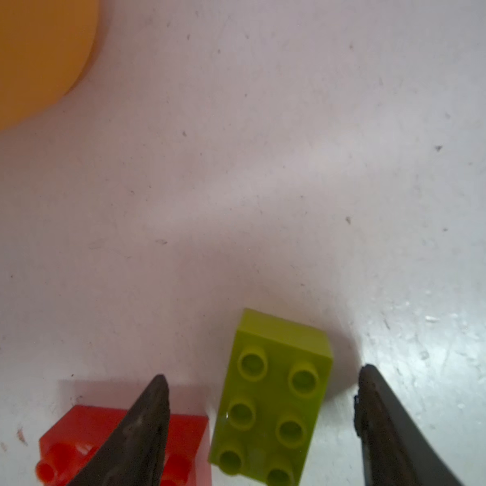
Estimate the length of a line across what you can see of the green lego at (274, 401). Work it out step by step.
Real span ~ 3.1 cm
Endpoints: (224, 387), (317, 414)
Apparent span = sqrt((317 - 224)**2 + (414 - 387)**2) = 97 px
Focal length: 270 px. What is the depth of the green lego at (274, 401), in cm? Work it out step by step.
Distance from the camera = focal length * real span / apparent span = 270 * 3.1 / 97 = 8.6 cm
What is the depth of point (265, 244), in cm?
10.2
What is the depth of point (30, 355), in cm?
12.5
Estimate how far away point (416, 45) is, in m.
0.09
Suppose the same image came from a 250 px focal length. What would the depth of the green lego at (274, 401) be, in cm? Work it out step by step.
Distance from the camera = focal length * real span / apparent span = 250 * 3.1 / 97 = 8.0 cm
